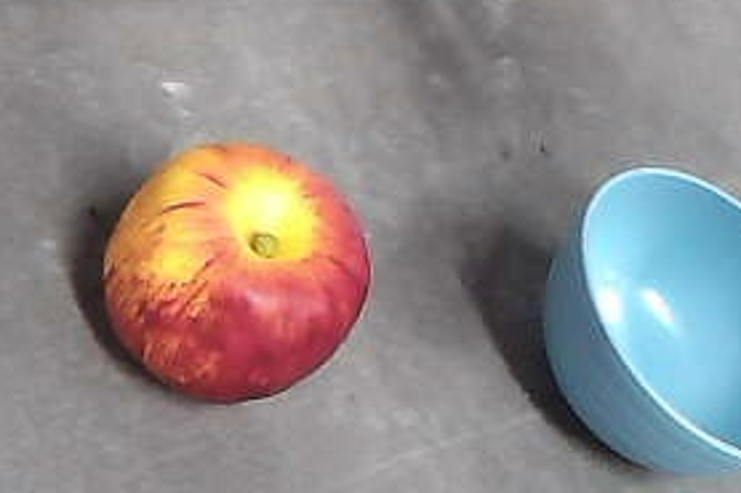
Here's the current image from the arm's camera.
- Can you estimate how wide the apple actually is in meters?
= 0.071
- Compute the depth of the apple in camera coordinates. Give it in meters.
= 0.325
- Estimate the real-world distance between the bowl @ <691, 331> and the apple @ <235, 265>. Give it in meters.
= 0.234
